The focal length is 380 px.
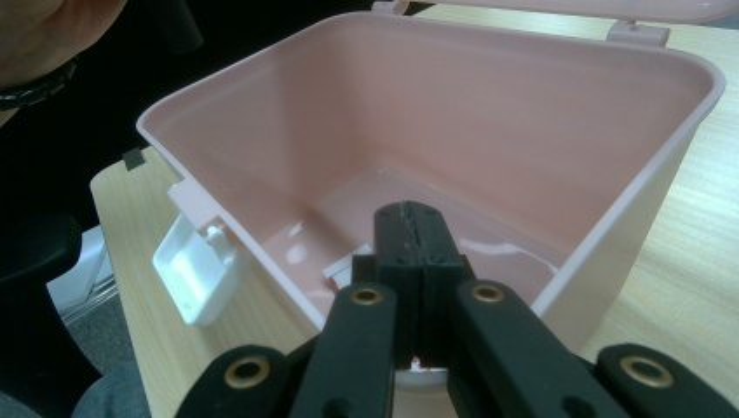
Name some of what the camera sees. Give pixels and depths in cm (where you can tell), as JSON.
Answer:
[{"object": "empty box", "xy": [525, 114], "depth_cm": 21.2}, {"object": "latch", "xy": [197, 269]}]

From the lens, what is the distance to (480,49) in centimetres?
21.1

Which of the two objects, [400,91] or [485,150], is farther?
[400,91]

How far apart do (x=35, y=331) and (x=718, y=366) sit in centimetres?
49.1

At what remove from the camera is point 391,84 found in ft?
0.917

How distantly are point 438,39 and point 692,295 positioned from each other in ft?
0.647

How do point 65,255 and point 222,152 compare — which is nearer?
point 222,152

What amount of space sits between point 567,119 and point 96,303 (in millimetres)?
1441

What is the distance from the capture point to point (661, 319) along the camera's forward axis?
190 millimetres

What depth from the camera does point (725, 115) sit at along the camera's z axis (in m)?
0.282

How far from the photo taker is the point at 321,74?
0.275 metres

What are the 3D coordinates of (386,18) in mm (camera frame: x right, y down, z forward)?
(12, -128, 253)

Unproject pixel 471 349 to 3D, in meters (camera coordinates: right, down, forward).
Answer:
(0.017, 0.023, 0.063)

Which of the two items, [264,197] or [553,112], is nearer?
[553,112]

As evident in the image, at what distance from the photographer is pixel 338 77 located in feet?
0.934

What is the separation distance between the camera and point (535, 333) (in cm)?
5.9

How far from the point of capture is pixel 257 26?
32.29 inches

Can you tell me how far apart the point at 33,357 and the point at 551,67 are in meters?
0.478
